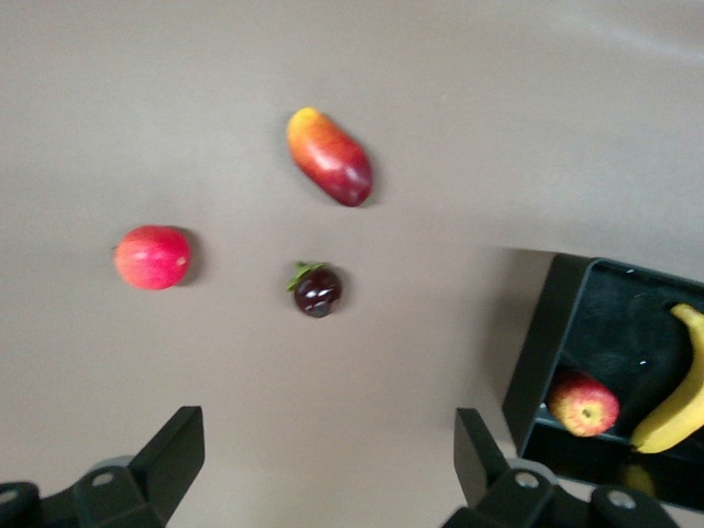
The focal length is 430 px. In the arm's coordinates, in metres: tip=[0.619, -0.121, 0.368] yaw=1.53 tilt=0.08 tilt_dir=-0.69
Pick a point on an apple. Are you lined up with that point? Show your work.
Apple: pixel (580, 402)
Going straight down, the gripper lands at: (362, 272)
Error right in the image ≈ 0.247 m
Error up in the image ≈ -0.143 m
Image right, in the arm's axes = (cos(yaw), sin(yaw)) = (cos(1.53), sin(1.53)) = (0.041, 0.999)
Image up, in the arm's axes = (-sin(yaw), cos(yaw)) = (-0.999, 0.041)
Move = error right × image right + error up × image up = 0.247 × (0.041, 0.999) + (-0.143) × (-0.999, 0.041) = (0.153, 0.241) m
New position = tip + move = (0.619, -0.121) + (0.153, 0.241) = (0.772, 0.120) m
Length of the move = √(0.153² + 0.241²) = 0.285 m
Lined up (within 0.02 m)? 0.285 ≥ 0.02, so no
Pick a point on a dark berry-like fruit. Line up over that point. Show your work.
Dark berry-like fruit: pixel (316, 285)
Going straight down, the gripper lands at: (362, 272)
Error right in the image ≈ -0.050 m
Error up in the image ≈ -0.006 m
Image right, in the arm's axes = (cos(yaw), sin(yaw)) = (cos(1.53), sin(1.53)) = (0.041, 0.999)
Image up, in the arm's axes = (-sin(yaw), cos(yaw)) = (-0.999, 0.041)
Move = error right × image right + error up × image up = -0.050 × (0.041, 0.999) + (-0.006) × (-0.999, 0.041) = (0.004, -0.050) m
New position = tip + move = (0.619, -0.121) + (0.004, -0.050) = (0.623, -0.171) m
Length of the move = √(0.004² + (-0.050)²) = 0.050 m
Lined up before moving (within 0.02 m)? 0.050 ≥ 0.02, so no
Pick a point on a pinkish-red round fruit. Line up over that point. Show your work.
Pinkish-red round fruit: pixel (152, 255)
Going straight down, the gripper lands at: (362, 272)
Error right in the image ≈ -0.230 m
Error up in the image ≈ 0.034 m
Image right, in the arm's axes = (cos(yaw), sin(yaw)) = (cos(1.53), sin(1.53)) = (0.041, 0.999)
Image up, in the arm's axes = (-sin(yaw), cos(yaw)) = (-0.999, 0.041)
Move = error right × image right + error up × image up = -0.230 × (0.041, 0.999) + 0.034 × (-0.999, 0.041) = (-0.043, -0.228) m
New position = tip + move = (0.619, -0.121) + (-0.043, -0.228) = (0.576, -0.349) m
Length of the move = √((-0.043)² + (-0.228)²) = 0.232 m
Lined up before moving (within 0.02 m)? 0.232 ≥ 0.02, so no
